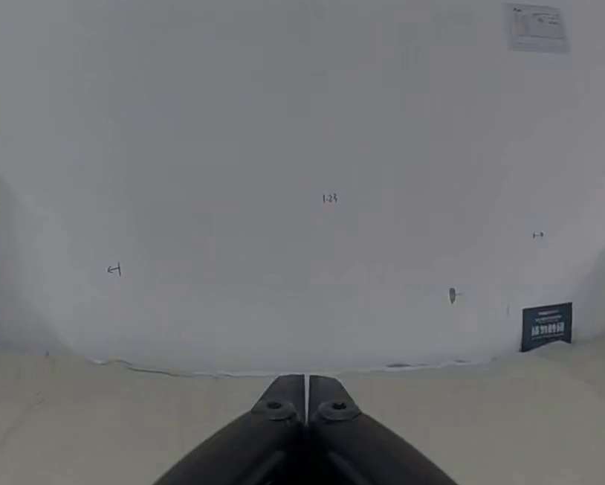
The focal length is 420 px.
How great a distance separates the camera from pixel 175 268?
3.832ft

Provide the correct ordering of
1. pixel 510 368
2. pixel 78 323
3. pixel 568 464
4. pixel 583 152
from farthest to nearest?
pixel 78 323 → pixel 583 152 → pixel 510 368 → pixel 568 464

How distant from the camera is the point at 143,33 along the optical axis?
43.73 inches

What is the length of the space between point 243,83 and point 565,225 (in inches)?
40.58

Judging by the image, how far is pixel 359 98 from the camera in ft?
3.619

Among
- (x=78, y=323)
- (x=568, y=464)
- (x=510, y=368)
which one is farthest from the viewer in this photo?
(x=78, y=323)

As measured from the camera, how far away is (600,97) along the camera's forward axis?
1.062 m

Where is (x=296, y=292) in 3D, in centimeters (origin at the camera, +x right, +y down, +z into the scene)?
(-1.5, 13.8, 115.5)

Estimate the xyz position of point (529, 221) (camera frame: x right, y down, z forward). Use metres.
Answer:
(0.654, -0.048, 1.109)

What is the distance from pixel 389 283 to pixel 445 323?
0.669ft

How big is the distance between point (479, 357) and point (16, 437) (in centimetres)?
116.4

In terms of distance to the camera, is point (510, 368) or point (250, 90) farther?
point (250, 90)

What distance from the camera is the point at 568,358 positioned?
96.3cm

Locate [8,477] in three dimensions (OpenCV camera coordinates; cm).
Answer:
(-47.0, 39.6, 51.5)

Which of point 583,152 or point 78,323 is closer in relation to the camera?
point 583,152

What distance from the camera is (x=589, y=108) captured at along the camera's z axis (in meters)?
1.068

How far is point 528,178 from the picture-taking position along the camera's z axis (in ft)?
3.605

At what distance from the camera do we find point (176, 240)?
116.1 cm

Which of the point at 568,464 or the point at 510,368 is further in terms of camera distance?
the point at 510,368

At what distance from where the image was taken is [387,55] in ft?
3.568

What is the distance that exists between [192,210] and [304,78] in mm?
480

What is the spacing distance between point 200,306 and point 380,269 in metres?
0.511

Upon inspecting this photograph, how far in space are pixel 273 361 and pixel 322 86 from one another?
0.777 meters
